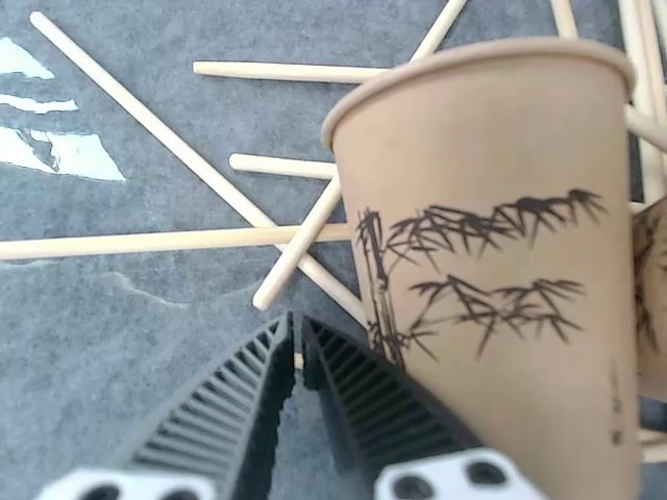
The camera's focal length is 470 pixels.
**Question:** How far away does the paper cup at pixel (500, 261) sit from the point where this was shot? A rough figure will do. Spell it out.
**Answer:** Nine centimetres.

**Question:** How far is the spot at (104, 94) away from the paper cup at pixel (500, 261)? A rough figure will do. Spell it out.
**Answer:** Sixteen centimetres.

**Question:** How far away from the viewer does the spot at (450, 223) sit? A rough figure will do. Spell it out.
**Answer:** Nine centimetres.

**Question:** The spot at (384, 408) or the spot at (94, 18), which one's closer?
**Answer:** The spot at (384, 408).

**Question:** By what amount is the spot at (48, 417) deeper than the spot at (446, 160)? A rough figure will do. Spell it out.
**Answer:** Six centimetres.

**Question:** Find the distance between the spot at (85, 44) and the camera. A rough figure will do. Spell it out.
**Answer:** Eighteen centimetres.

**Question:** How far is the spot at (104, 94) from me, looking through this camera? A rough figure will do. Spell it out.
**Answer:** Seventeen centimetres.

